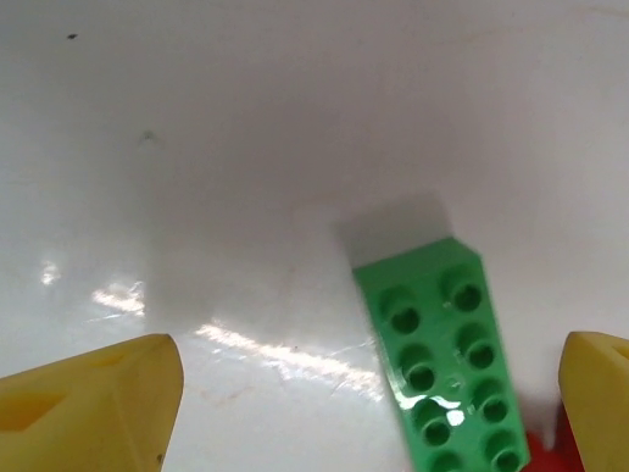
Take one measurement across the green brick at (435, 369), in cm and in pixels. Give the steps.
Physical span ~ 3.0 cm
Edges: (389, 384), (501, 349)
Span in pixels = sqrt((501 - 389)**2 + (384 - 349)**2) = 117 px
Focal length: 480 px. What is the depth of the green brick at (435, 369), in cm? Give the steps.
Depth = focal length * physical span / span in pixels = 480 * 3.0 / 117 = 12.3 cm
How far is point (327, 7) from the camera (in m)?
0.124
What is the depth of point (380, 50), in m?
0.128
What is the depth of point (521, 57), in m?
0.136
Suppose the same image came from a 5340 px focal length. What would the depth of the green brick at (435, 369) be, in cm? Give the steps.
Depth = focal length * physical span / span in pixels = 5340 * 3.0 / 117 = 136.9 cm
